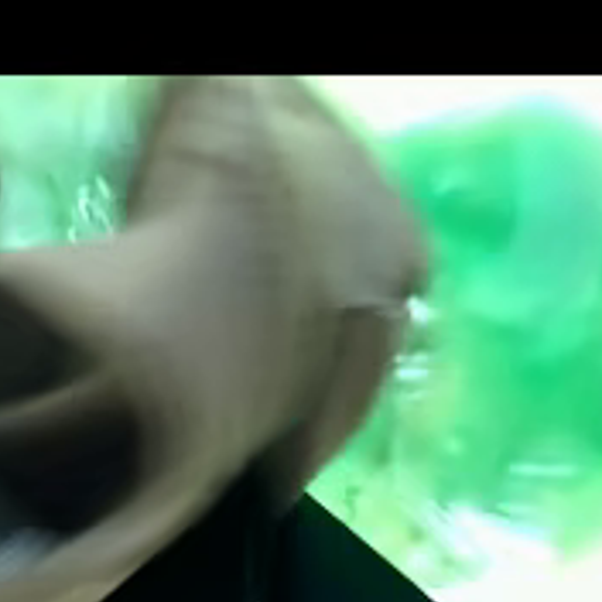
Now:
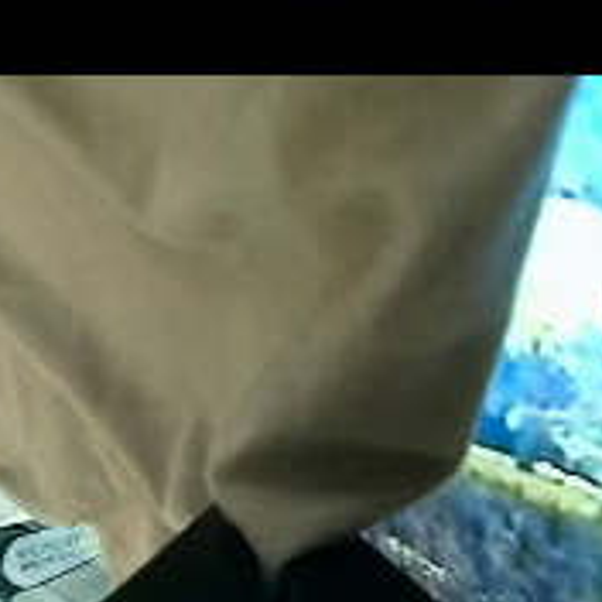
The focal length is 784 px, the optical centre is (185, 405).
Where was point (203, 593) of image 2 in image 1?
on the gripper
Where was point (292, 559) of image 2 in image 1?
on the gripper
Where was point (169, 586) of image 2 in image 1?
on the gripper
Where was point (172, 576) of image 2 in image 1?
on the gripper
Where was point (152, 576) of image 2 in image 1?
on the gripper
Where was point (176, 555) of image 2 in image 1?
on the gripper
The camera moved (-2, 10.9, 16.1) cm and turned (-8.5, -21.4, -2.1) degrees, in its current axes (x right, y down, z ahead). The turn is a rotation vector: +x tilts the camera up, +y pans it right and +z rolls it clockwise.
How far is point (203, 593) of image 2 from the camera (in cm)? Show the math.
Same point in image 1: it moves with the camera, so can't triangulate
Depth ~ 10.9 cm
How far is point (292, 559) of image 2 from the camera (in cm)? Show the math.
Same point in image 1: it moves with the camera, so can't triangulate
Depth ~ 13.2 cm
